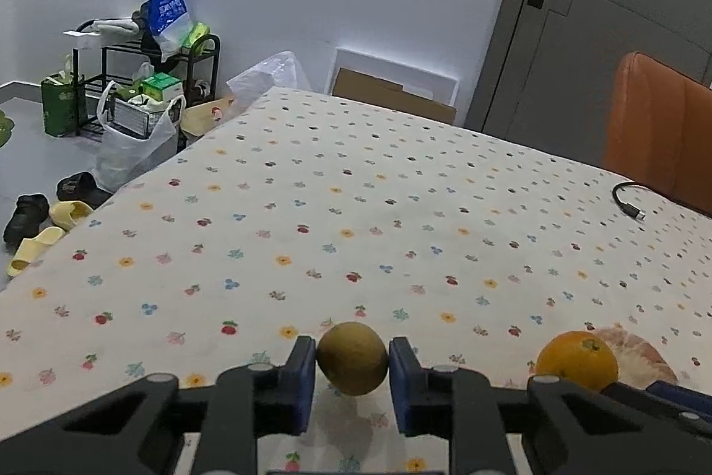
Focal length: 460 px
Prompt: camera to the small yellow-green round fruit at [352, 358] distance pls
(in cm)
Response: Roughly 14.3 cm.

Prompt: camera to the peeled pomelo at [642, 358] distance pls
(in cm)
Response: Roughly 19.8 cm.

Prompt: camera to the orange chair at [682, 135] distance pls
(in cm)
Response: Roughly 59.3 cm.

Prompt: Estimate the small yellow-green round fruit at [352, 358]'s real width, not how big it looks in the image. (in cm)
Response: I'd say 2.5 cm.

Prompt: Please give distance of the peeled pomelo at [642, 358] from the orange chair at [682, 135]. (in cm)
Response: Best guess: 59.5 cm.

